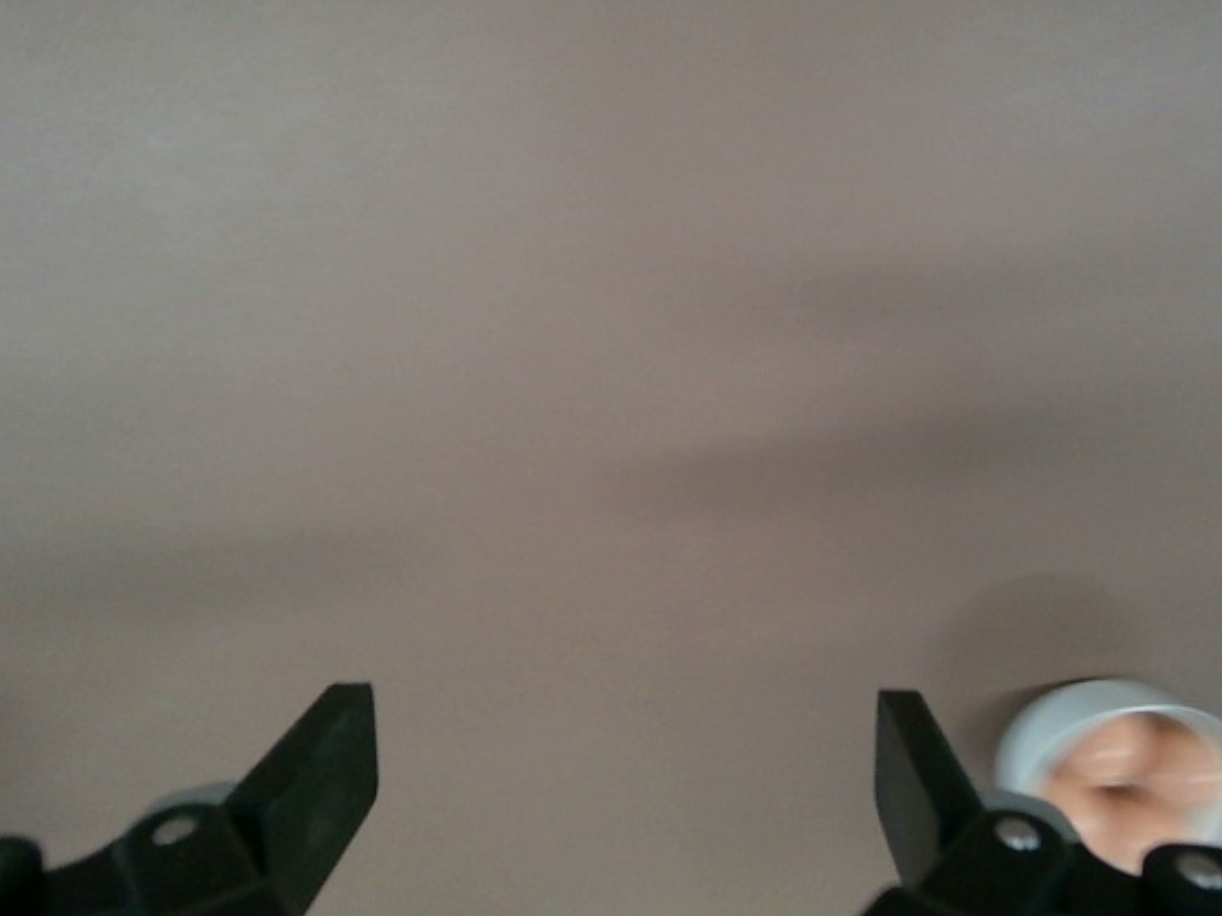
In the real world, how wide is the egg at (1113, 756)?
Answer: about 33 mm
What depth does the camera see the egg at (1113, 756) at?
Answer: about 432 mm
